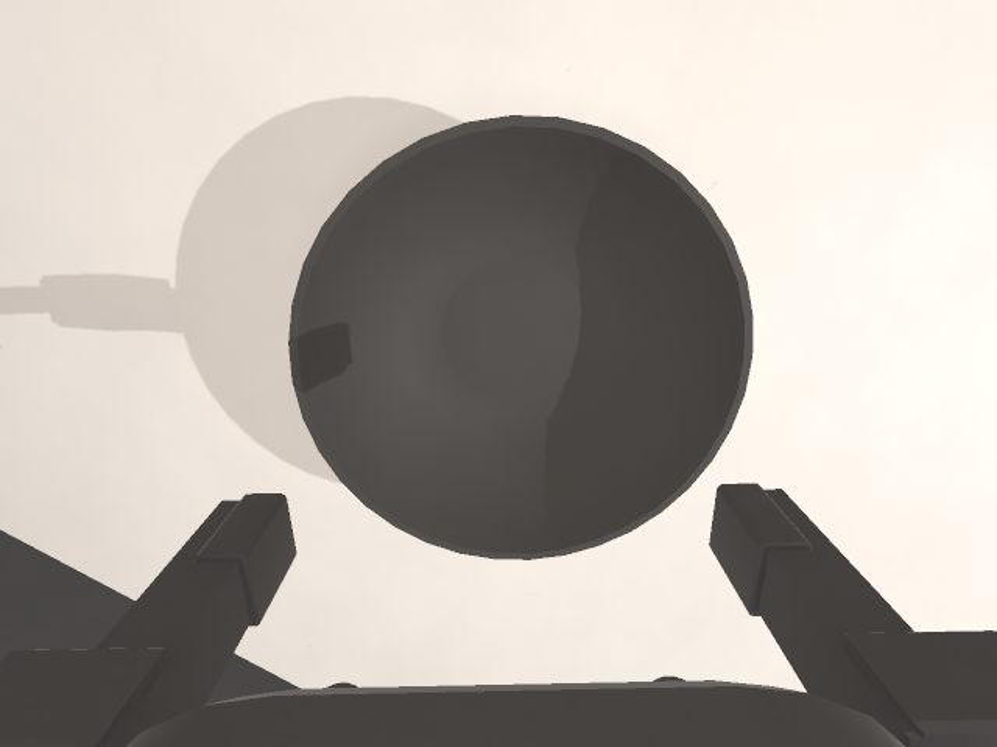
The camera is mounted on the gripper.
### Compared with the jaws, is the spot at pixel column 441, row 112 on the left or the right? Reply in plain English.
Left, as far as I can tell.

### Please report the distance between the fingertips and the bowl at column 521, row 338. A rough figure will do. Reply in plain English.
My estimate: 12 centimetres.

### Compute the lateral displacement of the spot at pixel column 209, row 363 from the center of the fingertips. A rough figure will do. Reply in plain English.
For the spot at pixel column 209, row 363: 13 centimetres to the left.

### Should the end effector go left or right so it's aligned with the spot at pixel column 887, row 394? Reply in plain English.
Confirmed: right.

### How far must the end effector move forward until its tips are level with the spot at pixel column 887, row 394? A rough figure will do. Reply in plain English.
I'd say 12 centimetres.

